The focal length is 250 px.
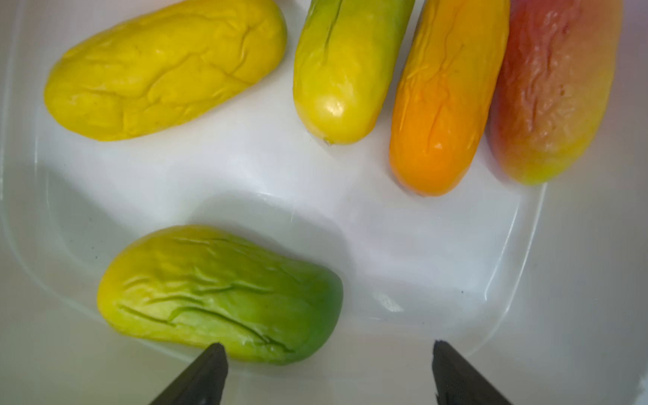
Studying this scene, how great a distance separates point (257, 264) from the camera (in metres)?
0.133

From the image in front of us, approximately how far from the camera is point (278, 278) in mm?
134

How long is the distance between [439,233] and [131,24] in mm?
200

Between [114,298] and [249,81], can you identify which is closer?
[114,298]

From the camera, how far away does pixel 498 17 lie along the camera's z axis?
123mm

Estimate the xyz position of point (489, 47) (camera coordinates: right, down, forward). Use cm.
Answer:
(7.9, -6.9, 12.2)

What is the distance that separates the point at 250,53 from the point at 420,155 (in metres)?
0.103

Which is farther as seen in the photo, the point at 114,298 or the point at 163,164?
the point at 163,164

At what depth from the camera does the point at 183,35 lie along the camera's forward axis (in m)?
0.120

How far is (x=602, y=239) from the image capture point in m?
0.139

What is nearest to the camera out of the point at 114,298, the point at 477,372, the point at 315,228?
the point at 477,372

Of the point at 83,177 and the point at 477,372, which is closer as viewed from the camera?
the point at 477,372

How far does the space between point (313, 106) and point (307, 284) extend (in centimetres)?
8.8

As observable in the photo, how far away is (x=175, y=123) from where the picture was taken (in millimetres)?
142

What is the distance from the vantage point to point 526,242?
0.173 meters

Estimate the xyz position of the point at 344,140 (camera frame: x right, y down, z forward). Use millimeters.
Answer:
(11, -31, 137)

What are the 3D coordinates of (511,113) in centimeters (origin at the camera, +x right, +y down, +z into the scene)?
(10.5, -4.6, 14.2)

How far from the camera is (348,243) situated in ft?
0.551

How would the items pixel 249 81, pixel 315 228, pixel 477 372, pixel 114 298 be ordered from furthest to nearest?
pixel 315 228
pixel 249 81
pixel 114 298
pixel 477 372

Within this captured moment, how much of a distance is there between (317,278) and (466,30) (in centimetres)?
13.9

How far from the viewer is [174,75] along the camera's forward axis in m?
0.128

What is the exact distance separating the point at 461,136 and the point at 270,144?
0.357 feet
